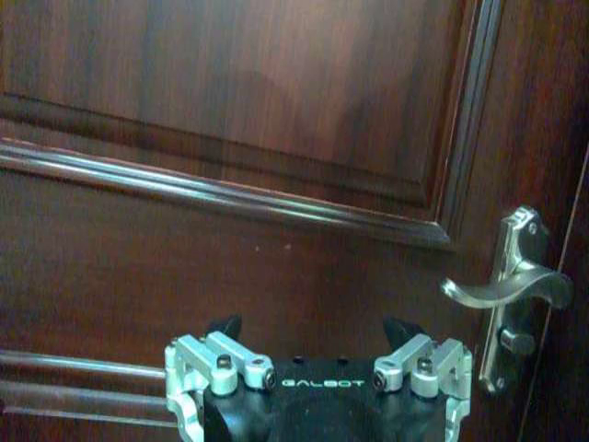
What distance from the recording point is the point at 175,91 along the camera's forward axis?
0.785 feet

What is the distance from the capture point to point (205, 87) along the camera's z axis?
0.24 metres

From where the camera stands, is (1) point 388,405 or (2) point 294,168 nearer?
(1) point 388,405

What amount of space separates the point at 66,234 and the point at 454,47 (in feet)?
1.14

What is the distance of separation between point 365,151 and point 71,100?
240 mm

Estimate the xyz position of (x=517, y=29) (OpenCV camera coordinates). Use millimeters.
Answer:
(189, -126, 256)

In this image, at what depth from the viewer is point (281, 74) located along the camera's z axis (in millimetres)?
245

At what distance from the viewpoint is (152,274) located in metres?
0.26

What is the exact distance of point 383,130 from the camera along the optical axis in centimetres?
25.9

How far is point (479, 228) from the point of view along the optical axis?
27.8 centimetres

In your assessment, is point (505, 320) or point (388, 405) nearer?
point (388, 405)

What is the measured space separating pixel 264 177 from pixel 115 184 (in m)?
0.12

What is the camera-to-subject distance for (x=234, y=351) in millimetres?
132

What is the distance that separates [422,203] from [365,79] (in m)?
0.10

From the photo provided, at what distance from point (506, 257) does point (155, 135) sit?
321mm

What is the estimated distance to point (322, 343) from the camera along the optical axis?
0.915 feet

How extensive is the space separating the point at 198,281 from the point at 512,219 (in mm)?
290

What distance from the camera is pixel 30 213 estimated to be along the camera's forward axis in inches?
9.43

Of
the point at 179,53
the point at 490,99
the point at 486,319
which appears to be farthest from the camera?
the point at 486,319

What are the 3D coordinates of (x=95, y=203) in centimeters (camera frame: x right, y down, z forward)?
(-16.7, -1.3, 24.3)

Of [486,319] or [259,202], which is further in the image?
[486,319]

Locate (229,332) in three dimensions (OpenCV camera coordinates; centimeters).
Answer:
(-3.7, 4.3, 15.8)

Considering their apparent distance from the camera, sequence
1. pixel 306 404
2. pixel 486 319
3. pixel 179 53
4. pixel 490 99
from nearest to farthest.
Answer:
1. pixel 306 404
2. pixel 179 53
3. pixel 490 99
4. pixel 486 319
